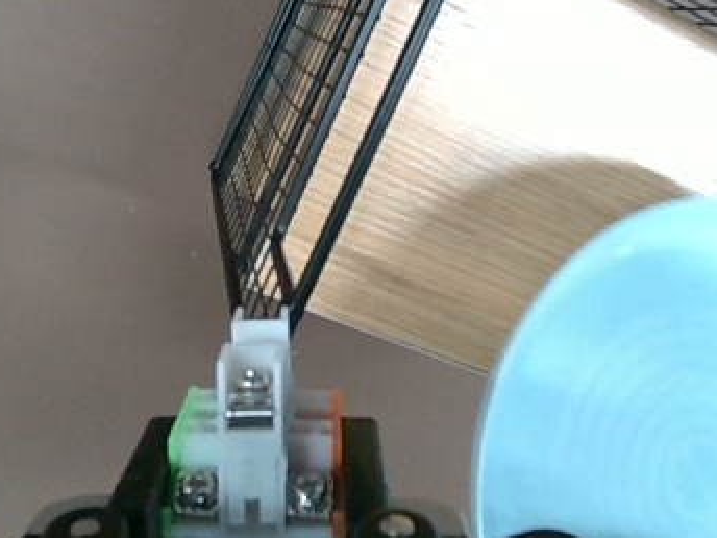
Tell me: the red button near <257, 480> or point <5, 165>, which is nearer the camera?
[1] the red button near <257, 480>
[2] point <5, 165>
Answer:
1
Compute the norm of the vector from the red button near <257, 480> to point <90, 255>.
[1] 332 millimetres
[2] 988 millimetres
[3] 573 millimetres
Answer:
1
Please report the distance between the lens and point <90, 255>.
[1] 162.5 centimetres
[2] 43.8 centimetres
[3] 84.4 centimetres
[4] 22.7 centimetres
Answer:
2
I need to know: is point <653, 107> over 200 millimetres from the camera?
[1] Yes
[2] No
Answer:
1
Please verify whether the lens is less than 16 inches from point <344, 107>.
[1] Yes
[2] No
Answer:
1
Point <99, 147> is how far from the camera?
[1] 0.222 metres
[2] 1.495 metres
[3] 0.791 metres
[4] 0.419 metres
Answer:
4
